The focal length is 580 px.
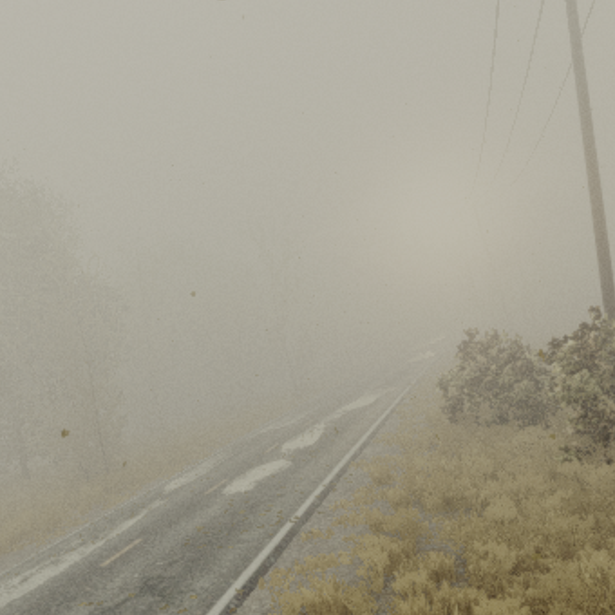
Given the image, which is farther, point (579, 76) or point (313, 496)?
point (579, 76)

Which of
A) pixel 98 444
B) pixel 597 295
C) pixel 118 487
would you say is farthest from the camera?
pixel 597 295

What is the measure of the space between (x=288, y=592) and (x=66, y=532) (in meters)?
10.7

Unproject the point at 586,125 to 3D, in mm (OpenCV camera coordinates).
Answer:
(6459, -4293, 15084)

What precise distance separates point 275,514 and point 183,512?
10.0ft

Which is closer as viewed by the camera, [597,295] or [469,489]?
[469,489]

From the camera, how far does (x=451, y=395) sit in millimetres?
17680

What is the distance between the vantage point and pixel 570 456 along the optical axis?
12.2 meters

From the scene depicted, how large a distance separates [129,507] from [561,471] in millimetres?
12071

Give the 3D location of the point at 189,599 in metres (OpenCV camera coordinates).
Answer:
(-1.92, 4.66, 8.94)

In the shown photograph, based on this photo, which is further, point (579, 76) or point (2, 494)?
point (2, 494)

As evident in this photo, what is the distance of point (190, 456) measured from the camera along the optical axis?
84.8 ft

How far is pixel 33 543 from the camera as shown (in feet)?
52.8

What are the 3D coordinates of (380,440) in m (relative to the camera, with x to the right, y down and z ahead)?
(2.22, 4.38, 19.46)

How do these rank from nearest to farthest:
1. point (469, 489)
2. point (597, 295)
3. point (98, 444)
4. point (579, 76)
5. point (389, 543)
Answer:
point (389, 543)
point (469, 489)
point (579, 76)
point (98, 444)
point (597, 295)

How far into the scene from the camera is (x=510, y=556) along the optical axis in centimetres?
813

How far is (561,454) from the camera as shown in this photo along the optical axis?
11.7 meters

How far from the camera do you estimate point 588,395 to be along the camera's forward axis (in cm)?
1141

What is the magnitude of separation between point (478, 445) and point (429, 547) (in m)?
5.40

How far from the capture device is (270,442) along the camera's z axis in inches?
922

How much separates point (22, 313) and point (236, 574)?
2429 cm
